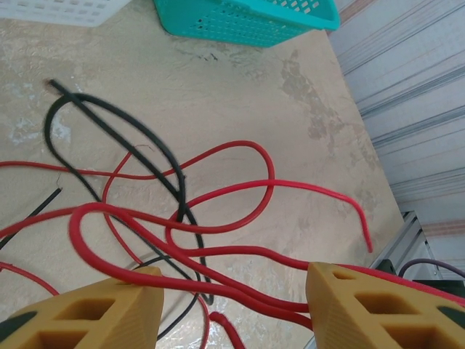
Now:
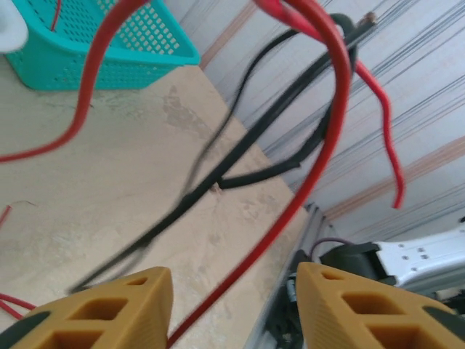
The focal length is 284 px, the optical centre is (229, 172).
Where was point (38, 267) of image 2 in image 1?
[147, 209]
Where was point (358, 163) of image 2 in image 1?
out of view
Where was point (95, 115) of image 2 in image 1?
[217, 69]
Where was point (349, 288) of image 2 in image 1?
on the gripper
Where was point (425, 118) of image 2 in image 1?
out of view
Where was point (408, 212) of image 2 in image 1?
out of view
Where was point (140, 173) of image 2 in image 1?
[247, 138]
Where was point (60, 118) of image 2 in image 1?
[187, 66]
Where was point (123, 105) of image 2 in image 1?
[245, 63]
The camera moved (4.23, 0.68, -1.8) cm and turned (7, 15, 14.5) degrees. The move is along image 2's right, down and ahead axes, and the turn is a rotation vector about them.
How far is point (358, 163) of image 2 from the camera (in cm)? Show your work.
Match in image 1: out of view, so can't triangulate
Depth by eye: about 67.0 cm
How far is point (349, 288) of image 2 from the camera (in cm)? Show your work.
Match in image 1: it moves with the camera, so can't triangulate
Depth by eye: about 7.2 cm
